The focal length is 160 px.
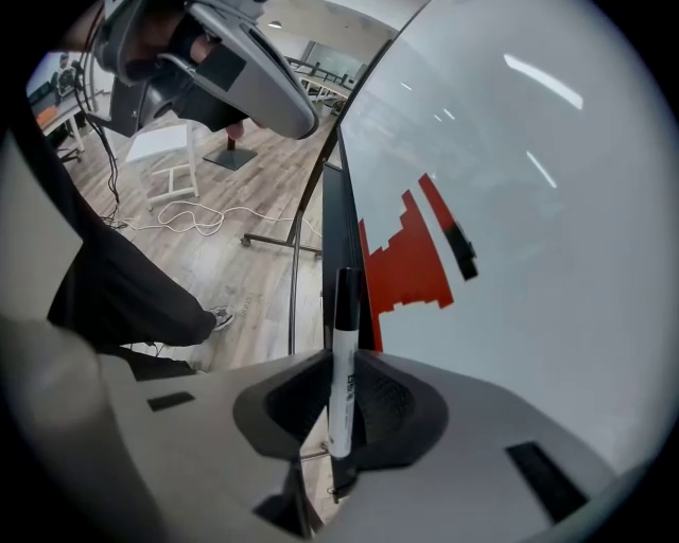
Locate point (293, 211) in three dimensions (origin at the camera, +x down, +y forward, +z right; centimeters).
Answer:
(-45.3, 117.6, -37.5)

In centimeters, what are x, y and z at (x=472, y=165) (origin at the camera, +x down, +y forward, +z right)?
(-6.7, 7.5, 8.4)

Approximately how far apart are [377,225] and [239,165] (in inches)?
63.18

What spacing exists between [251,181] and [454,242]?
4.887ft

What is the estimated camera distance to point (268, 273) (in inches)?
37.02

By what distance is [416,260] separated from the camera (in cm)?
11.2

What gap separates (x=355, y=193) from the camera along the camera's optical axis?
0.23 meters

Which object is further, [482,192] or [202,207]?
[202,207]

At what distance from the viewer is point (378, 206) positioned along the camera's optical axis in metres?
0.17

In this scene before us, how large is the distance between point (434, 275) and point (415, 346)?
50 millimetres

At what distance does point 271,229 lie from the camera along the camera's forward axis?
3.418ft

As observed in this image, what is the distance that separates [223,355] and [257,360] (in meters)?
0.19

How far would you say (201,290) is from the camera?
28.79 inches

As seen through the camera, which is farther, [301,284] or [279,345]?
[301,284]

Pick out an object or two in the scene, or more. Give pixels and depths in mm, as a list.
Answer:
- whiteboard marker (341, 393): 99 mm
- dark ledge (337, 213): 221 mm

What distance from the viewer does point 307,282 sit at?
101.3cm

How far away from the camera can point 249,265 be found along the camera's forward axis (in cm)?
90.3
